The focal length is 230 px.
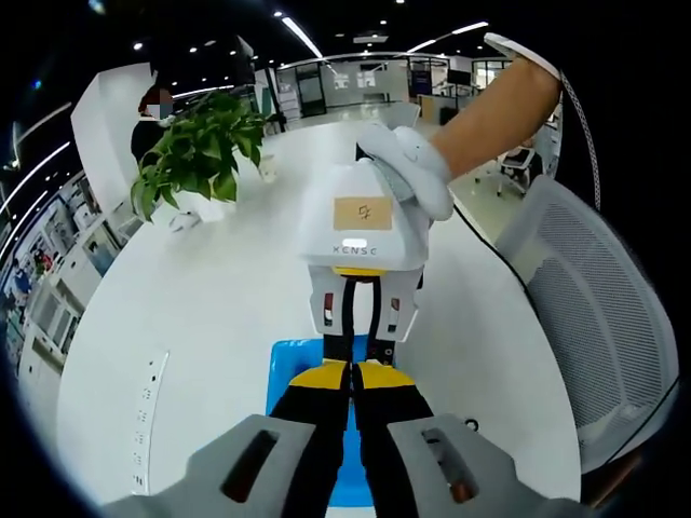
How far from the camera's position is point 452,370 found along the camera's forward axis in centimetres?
21.9

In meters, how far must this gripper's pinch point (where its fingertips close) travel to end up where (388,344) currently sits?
0.06

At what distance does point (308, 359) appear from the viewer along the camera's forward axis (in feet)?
0.78

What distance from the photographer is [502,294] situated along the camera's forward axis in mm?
282

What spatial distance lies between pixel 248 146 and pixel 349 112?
230.81 inches

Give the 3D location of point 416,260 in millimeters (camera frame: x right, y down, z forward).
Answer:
(33, 1, 111)

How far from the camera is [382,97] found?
503.5cm

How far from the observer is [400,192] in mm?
102

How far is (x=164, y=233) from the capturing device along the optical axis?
56.8 centimetres

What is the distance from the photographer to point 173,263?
43.7 centimetres

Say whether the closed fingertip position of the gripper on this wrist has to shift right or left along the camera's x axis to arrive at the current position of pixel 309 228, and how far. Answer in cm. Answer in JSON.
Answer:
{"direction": "left", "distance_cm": 2.2}

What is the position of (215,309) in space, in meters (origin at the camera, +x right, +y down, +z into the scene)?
(-0.224, 0.083, 0.325)

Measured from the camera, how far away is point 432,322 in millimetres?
272

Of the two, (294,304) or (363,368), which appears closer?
(363,368)

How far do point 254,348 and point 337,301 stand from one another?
0.581 feet

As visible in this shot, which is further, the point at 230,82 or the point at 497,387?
the point at 230,82

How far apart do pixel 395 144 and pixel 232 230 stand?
1.661ft

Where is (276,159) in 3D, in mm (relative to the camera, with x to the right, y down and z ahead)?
(-323, -440, 899)

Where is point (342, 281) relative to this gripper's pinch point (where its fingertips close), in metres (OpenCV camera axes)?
(-0.009, -0.042, 0.053)

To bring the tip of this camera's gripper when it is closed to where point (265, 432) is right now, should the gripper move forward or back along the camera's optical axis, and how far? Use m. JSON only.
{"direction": "back", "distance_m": 0.067}

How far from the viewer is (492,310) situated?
0.27m

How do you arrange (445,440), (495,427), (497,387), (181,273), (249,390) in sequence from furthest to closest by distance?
(181,273), (249,390), (497,387), (495,427), (445,440)

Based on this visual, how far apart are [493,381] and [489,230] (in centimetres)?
162.3

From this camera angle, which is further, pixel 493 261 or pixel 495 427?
pixel 493 261

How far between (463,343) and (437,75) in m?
6.47

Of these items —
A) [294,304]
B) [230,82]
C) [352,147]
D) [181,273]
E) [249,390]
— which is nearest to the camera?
[249,390]

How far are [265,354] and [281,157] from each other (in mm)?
891
